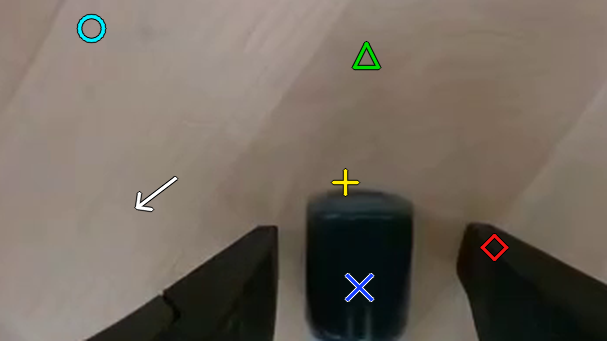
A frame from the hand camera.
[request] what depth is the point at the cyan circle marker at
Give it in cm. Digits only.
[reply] 10.2
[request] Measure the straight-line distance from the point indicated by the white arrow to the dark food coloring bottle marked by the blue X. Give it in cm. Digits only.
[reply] 4.4
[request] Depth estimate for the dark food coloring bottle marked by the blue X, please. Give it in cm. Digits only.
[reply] 9.4
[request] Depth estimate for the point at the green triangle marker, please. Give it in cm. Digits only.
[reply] 9.7
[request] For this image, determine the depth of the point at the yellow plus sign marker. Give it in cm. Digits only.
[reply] 10.1
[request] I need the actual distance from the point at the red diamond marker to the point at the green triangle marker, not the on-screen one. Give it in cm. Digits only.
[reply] 3.9
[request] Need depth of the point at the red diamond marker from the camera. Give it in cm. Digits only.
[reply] 9.3
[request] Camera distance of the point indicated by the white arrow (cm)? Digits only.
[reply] 10.7
